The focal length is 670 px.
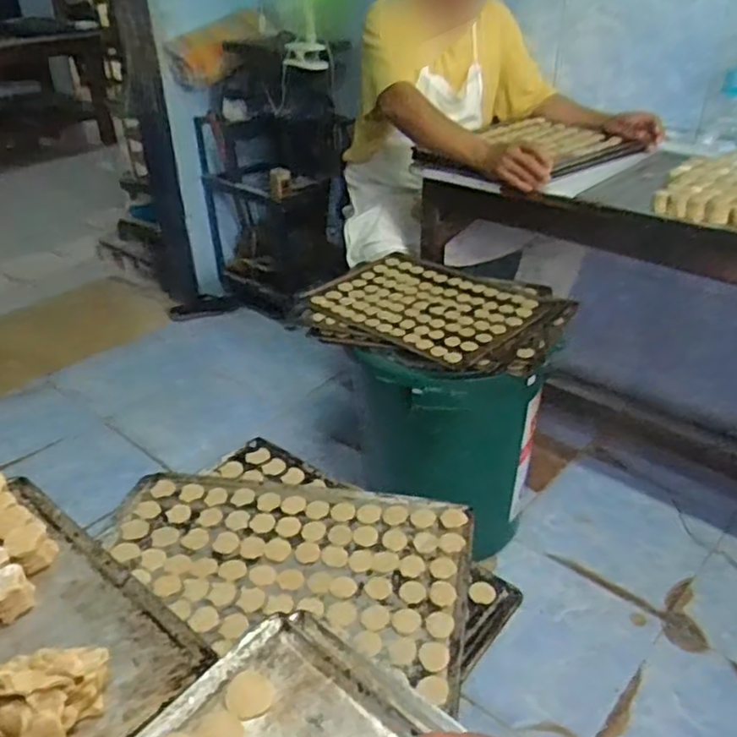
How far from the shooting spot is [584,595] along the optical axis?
4.868 feet

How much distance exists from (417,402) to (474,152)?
53.6 centimetres

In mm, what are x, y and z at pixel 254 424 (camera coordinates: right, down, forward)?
(-336, 166, 1973)

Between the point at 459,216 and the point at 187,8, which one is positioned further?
the point at 187,8

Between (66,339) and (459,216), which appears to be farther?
(66,339)

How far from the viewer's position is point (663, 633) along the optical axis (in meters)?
1.38

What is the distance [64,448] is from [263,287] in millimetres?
918

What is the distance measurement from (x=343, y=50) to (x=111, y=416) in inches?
54.25

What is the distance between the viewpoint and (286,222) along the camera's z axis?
2402 mm

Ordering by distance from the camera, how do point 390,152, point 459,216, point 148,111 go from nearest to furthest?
1. point 459,216
2. point 390,152
3. point 148,111

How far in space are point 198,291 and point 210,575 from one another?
6.674ft

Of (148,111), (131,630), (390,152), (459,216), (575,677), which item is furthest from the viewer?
(148,111)

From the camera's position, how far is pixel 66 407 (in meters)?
2.24

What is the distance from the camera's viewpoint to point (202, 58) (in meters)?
2.21

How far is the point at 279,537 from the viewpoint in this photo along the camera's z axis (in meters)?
0.84

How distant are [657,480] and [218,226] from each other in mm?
1800

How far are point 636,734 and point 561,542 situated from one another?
0.52 metres

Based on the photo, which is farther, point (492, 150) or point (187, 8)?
point (187, 8)

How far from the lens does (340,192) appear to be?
201.9cm

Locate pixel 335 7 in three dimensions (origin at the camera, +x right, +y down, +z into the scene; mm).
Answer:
(-99, -1104, 2039)

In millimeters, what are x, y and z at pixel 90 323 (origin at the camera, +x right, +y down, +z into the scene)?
(-1051, -171, 2527)

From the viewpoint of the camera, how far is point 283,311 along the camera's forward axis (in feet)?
8.23

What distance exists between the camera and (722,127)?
56.75 inches
